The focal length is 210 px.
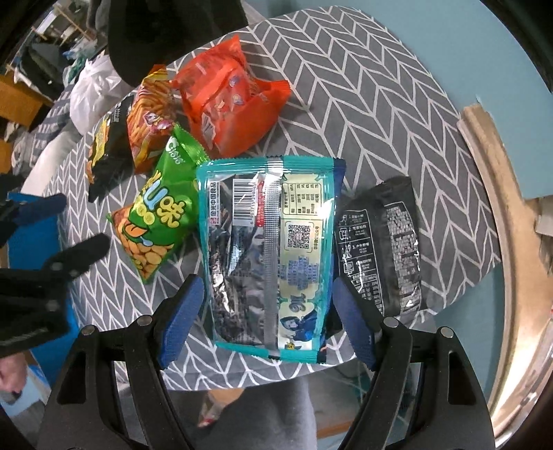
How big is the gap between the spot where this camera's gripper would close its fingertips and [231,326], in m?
0.05

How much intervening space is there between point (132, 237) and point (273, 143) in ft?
0.45

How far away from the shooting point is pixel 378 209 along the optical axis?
13.1 centimetres

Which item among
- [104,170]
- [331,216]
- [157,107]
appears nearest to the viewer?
[331,216]

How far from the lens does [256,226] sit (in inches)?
5.07

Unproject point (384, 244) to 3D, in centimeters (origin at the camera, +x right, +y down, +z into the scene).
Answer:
(7.7, 1.2, 12.7)

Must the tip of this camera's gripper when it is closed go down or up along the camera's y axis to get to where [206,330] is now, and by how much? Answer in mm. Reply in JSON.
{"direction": "down", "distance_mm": 57}

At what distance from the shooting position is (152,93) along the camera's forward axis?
5.41 inches

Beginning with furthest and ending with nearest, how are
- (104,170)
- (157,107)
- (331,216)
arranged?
(104,170) > (157,107) > (331,216)

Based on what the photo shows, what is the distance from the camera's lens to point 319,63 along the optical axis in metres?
0.16

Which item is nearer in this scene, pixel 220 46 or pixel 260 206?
pixel 260 206

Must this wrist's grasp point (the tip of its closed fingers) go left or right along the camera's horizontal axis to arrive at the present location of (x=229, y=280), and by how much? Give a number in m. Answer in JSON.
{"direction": "left", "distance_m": 0.028}

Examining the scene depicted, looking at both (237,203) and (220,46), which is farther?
(220,46)

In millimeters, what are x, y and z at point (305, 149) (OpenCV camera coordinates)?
(29, -61, 162)

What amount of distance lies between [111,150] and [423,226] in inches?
11.54

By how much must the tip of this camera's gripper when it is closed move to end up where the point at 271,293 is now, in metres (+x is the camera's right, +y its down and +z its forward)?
(0.001, 0.008, 0.004)

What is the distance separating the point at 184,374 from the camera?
16.8 cm

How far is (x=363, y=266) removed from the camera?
0.409ft

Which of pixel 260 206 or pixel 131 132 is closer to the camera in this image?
pixel 260 206

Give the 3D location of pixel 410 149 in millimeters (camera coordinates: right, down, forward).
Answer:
(122, -66, 146)

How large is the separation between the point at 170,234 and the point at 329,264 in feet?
0.38

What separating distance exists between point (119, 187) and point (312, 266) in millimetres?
217

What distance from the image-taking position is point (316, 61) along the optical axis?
162mm

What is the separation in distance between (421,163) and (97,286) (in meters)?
0.37

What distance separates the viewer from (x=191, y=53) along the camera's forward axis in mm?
188

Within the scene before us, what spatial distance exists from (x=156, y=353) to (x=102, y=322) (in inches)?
9.29

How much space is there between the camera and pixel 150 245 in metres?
0.15
